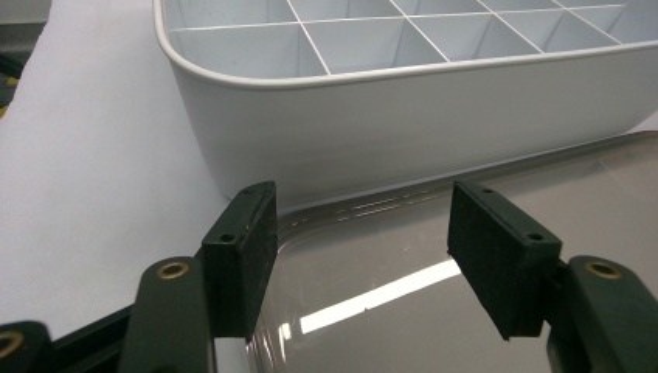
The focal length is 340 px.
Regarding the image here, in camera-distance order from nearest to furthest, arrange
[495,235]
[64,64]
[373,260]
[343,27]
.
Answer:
[495,235]
[373,260]
[343,27]
[64,64]

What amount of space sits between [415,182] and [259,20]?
0.16 meters

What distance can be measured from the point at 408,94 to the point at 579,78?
0.299 feet

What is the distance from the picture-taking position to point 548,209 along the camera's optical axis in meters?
0.19

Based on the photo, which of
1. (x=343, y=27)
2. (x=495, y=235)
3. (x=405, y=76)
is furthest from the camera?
(x=343, y=27)

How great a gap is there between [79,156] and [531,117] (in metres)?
0.23

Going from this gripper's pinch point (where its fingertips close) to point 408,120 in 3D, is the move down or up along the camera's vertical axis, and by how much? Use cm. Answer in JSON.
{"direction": "up", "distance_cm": 3.4}

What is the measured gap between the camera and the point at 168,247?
0.15 m

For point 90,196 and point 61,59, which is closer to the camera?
point 90,196

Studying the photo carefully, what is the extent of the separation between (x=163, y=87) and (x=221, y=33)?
0.08 metres

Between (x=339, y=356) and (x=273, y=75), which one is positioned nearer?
(x=339, y=356)

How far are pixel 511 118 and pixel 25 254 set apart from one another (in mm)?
224

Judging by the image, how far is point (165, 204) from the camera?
0.16m

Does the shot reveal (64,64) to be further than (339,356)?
Yes

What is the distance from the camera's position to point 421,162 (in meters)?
0.17

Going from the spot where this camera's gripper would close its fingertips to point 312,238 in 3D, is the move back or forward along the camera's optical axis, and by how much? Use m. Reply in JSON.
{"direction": "forward", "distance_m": 0.045}

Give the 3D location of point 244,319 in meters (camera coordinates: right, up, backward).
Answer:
(-0.018, -0.028, -0.071)

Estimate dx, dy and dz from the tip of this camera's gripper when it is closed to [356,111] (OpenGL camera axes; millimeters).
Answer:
(0, 35, -9)

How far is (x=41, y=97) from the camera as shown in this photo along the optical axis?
0.652 feet

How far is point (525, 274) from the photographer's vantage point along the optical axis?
0.07 metres

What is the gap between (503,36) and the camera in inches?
7.86

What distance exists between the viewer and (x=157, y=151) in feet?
0.59

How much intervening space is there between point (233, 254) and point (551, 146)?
21.1 cm

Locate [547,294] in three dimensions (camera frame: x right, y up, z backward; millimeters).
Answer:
(45, -22, -69)

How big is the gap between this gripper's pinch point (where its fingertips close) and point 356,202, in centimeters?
5.9

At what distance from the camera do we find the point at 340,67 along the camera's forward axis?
0.647ft

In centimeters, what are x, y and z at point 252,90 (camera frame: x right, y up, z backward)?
(-2.4, 2.9, -10.3)
